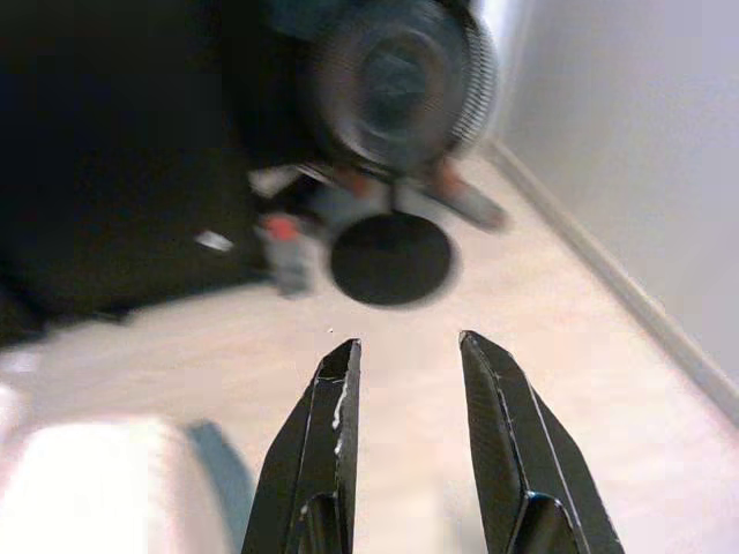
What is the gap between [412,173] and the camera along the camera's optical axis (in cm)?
90.8

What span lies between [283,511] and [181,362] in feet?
3.204

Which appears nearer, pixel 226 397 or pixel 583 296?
pixel 226 397

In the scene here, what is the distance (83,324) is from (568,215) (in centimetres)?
115.0

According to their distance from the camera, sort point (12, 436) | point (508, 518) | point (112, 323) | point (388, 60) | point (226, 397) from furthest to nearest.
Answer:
point (112, 323) > point (226, 397) > point (388, 60) > point (12, 436) > point (508, 518)

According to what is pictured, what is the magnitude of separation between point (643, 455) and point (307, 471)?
96.6cm

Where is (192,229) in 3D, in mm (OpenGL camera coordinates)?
(-353, 94, -908)

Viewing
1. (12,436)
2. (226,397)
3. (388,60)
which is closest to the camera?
(12,436)

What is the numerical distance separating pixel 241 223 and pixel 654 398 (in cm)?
87.8

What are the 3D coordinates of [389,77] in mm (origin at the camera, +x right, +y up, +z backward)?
(25, 347, -817)

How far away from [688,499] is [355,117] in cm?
87.4

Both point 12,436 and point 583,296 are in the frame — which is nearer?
point 12,436

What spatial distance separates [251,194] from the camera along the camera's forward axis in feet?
3.000

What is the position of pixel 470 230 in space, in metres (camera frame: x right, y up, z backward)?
(0.247, 0.124, -1.232)

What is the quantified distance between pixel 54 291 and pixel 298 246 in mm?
480

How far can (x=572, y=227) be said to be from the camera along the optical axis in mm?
1160

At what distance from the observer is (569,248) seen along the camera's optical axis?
3.888ft

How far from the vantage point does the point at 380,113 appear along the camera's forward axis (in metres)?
0.841

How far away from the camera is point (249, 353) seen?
3.192 feet

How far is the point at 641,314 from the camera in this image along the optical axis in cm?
102.0

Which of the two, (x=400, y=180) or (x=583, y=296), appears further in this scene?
(x=583, y=296)

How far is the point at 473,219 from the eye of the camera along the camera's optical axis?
49.00 inches

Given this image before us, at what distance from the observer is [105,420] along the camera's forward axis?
408 millimetres
